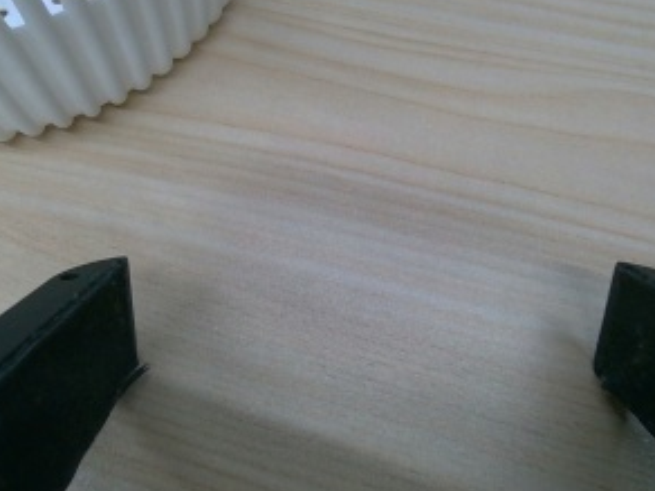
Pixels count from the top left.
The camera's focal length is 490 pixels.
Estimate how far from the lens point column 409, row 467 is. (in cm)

about 10.7 cm

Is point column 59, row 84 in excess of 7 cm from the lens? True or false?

true

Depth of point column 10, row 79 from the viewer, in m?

about 0.129 m

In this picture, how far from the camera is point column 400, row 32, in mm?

about 170 mm

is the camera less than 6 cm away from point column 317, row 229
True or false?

false

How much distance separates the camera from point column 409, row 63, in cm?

about 16.3 cm

